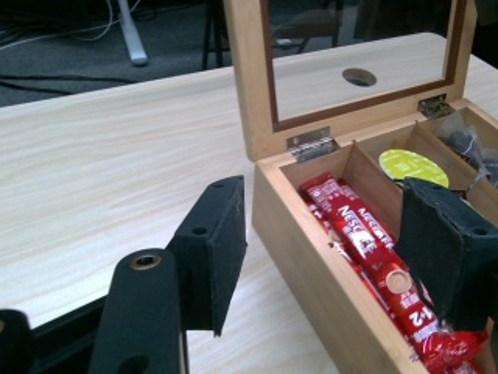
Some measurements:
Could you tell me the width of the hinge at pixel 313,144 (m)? 0.020 m.
